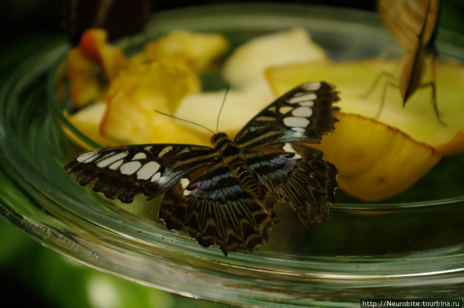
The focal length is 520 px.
| the butterfly at (230, 172) camera depth | 17 cm |
